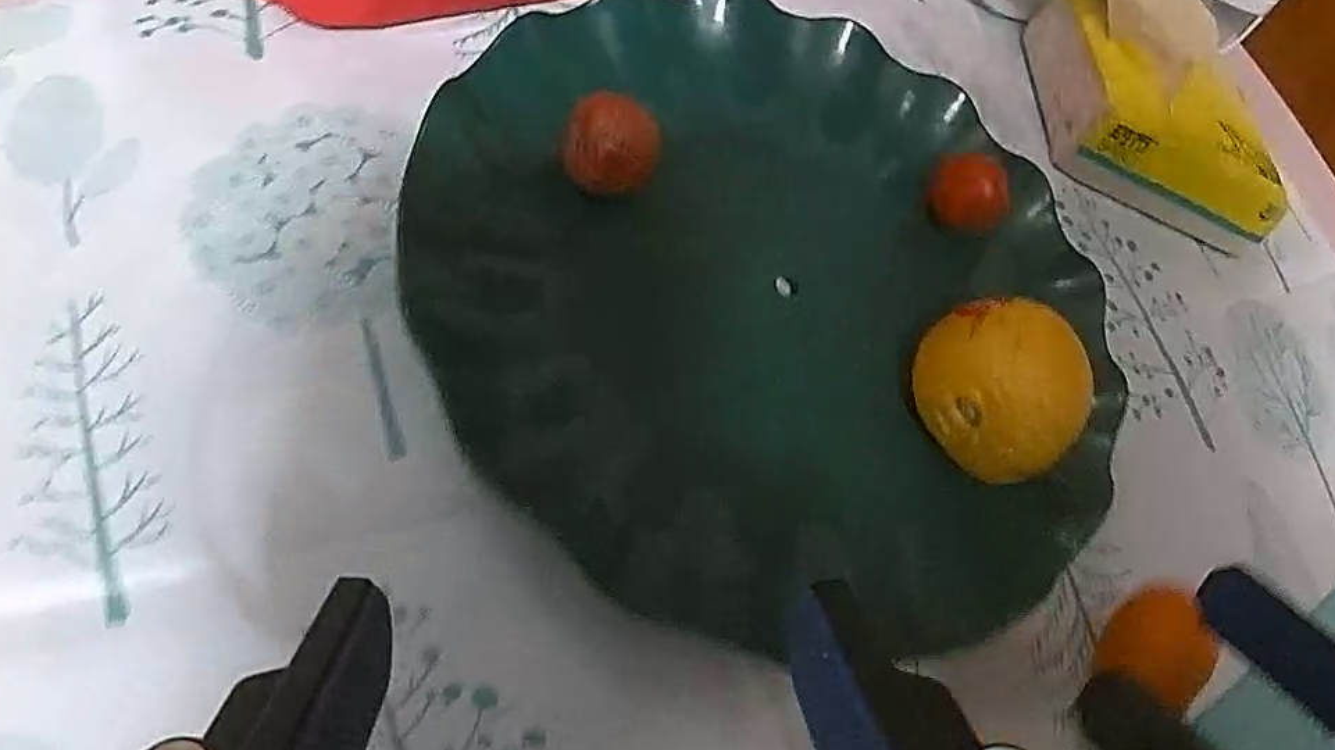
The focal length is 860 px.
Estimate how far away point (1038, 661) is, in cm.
22.8
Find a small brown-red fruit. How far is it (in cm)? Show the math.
Position in the image: (611, 140)
Edges: (599, 194), (624, 94)
Span in pixels = √((624 − 599)² + (194 − 94)²) = 103 px
Physical span ≈ 3.1 cm
Depth = focal length × physical span / span in pixels = 860 × 3.1 / 103 = 25.9 cm
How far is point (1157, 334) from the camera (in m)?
0.305
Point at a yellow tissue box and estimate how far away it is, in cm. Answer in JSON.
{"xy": [1191, 159], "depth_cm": 30.4}
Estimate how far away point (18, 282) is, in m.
0.215
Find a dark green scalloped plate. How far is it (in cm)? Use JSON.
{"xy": [673, 372], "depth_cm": 24.0}
